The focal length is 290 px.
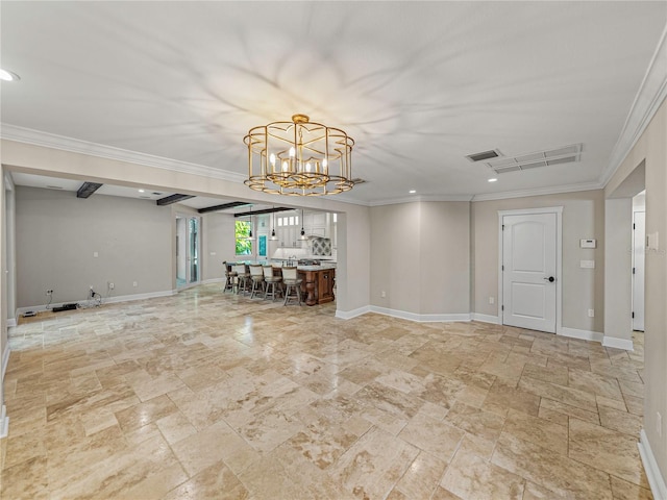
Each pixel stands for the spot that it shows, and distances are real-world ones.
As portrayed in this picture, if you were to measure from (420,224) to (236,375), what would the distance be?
4186mm

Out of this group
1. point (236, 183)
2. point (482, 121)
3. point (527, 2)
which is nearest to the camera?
point (527, 2)

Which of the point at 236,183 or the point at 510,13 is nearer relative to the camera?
the point at 510,13

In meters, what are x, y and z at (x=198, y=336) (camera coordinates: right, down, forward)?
(-2.21, 1.43, 4.72)

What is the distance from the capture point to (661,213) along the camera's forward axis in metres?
1.86

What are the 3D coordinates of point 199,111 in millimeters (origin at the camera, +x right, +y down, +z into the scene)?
(-1004, -1035, 2162)

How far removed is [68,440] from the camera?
228 centimetres

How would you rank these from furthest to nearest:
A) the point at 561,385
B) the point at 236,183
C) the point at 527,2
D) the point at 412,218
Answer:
1. the point at 412,218
2. the point at 236,183
3. the point at 561,385
4. the point at 527,2

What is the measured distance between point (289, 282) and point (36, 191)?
225 inches

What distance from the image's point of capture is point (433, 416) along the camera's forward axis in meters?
2.60

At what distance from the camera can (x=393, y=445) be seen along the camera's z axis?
2.23 metres

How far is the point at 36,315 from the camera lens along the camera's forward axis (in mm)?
5984

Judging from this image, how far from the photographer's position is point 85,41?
142 centimetres

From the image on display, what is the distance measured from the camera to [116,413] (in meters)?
2.64

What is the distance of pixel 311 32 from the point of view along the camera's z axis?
4.43 ft

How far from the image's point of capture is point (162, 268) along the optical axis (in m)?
8.06

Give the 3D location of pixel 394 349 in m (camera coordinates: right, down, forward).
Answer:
(0.89, 1.45, 4.21)

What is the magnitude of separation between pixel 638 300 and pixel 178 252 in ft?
39.5

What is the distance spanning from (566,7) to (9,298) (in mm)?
7810

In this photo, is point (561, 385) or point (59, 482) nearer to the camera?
point (59, 482)

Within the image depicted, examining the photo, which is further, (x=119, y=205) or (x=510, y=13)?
(x=119, y=205)

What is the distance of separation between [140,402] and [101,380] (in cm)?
86

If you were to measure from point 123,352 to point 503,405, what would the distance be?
15.6ft
